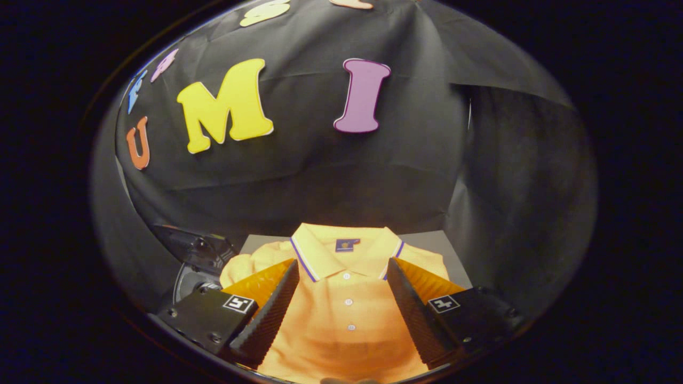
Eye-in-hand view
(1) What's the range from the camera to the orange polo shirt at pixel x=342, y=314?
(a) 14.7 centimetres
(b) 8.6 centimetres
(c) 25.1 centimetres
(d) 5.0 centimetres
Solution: (a)
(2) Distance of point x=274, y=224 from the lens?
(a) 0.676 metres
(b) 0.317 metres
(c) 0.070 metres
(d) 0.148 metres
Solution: (a)
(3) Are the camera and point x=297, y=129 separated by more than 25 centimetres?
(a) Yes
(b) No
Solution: (a)
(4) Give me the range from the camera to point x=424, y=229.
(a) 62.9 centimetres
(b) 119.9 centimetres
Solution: (a)
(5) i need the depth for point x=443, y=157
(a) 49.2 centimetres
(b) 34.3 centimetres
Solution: (a)
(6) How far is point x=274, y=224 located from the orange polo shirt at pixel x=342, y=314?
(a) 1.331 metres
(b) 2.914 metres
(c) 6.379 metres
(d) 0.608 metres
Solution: (d)
